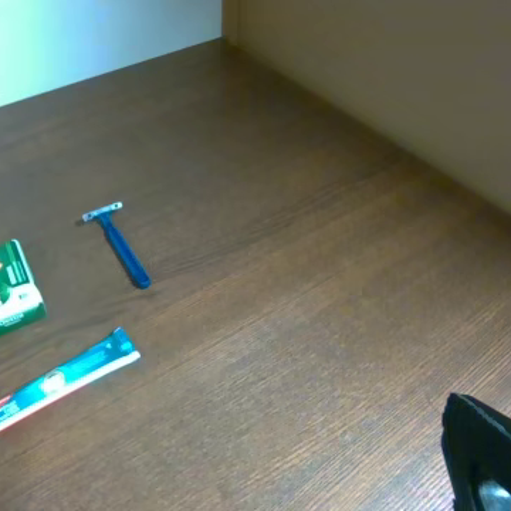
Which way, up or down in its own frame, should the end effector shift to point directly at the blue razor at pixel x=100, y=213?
down
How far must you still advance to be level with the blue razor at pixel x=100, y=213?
15.8 inches
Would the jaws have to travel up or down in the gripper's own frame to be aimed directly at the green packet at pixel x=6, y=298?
down
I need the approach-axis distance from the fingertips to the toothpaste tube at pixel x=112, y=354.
9.5 inches
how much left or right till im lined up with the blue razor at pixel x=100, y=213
left by 4.3 inches
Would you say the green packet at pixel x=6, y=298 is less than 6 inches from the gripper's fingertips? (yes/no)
no
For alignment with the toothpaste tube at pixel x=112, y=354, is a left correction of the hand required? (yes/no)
yes
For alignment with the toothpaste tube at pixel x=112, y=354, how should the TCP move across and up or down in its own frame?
left by 2.9 inches and down by 6.4 inches
